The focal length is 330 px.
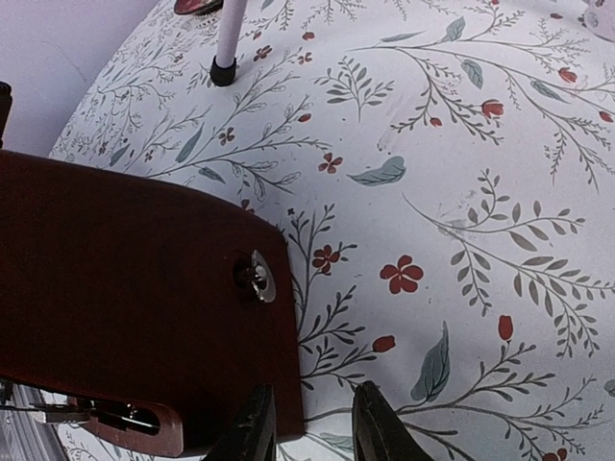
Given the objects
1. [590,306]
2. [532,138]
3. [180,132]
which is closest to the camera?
[590,306]

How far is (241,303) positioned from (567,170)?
147mm

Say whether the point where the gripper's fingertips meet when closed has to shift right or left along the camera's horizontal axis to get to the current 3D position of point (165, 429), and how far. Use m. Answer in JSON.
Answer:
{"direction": "left", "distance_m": 0.043}

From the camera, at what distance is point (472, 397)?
102 millimetres

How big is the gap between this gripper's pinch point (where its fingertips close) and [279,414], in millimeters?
31

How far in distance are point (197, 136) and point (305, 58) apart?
9.5 centimetres

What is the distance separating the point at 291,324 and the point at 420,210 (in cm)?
7.4

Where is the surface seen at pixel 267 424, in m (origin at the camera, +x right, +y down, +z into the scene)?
(-0.011, 0.050, 0.073)

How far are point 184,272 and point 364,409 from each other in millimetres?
65

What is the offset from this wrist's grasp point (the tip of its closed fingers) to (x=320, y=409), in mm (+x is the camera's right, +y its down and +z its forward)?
(4, 25, 31)

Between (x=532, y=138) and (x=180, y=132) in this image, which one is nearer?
(x=532, y=138)

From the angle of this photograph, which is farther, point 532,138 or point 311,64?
point 311,64

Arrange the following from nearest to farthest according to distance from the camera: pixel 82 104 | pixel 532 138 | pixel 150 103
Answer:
pixel 532 138 < pixel 150 103 < pixel 82 104

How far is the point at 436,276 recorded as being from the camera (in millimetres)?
124

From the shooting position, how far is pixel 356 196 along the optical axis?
0.152m

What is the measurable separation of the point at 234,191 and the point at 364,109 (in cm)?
8.7

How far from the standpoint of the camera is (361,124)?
0.540 ft

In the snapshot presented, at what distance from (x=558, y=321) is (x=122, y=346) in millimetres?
145

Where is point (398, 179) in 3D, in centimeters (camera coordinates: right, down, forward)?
(4.1, -2.3, 14.6)

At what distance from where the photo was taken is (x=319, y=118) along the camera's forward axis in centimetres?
17.8

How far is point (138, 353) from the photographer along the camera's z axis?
0.240 ft

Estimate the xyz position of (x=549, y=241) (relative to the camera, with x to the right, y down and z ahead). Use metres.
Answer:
(0.097, 0.005, 0.108)

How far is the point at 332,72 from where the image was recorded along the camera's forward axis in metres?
0.188

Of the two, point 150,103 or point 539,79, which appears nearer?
point 539,79

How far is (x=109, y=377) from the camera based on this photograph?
0.064m

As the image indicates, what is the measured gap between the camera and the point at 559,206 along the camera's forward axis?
0.109m

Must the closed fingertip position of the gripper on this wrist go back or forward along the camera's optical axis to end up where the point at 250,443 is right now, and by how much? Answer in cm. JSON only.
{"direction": "back", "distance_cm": 3.2}
